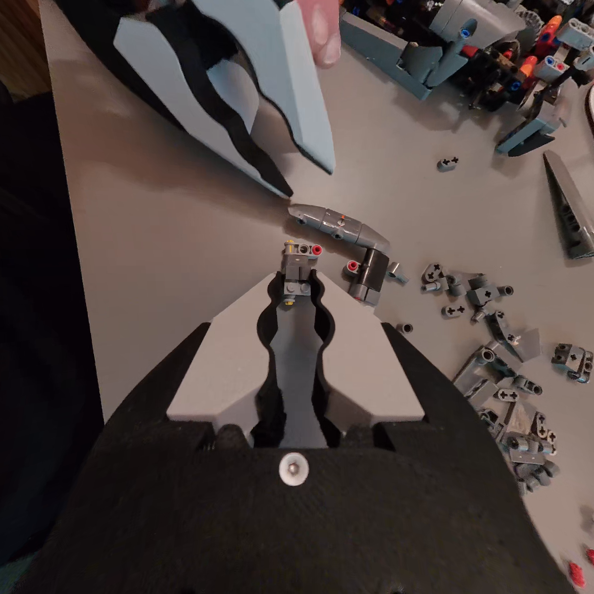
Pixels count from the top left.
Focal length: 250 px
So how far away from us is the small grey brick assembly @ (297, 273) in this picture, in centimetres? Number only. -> 14.4
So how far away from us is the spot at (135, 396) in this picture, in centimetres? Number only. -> 6.7
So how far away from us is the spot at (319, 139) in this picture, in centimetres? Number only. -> 12.1
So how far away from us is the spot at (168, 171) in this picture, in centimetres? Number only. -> 15.6
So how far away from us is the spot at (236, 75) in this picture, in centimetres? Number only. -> 14.3
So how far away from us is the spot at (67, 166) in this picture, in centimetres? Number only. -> 14.8
